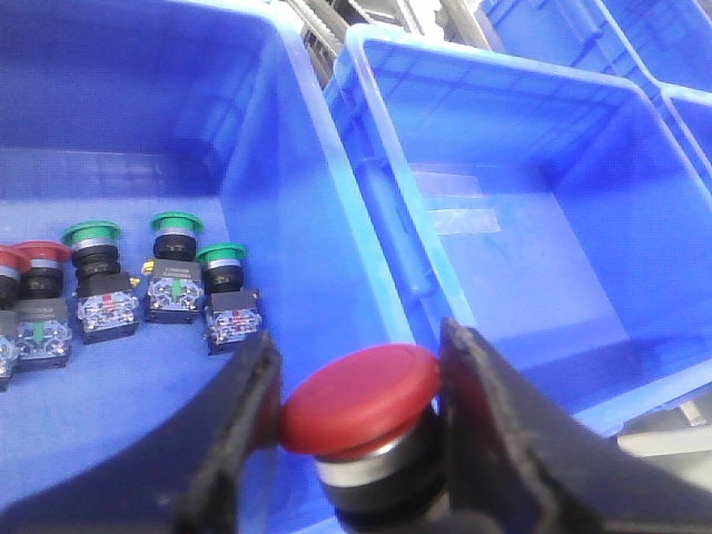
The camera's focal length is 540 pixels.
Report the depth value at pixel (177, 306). roughly 15 inches
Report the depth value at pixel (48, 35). roughly 13 inches
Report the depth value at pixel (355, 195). roughly 13 inches
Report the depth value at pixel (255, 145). roughly 16 inches
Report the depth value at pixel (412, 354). roughly 4 inches
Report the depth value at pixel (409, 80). roughly 19 inches
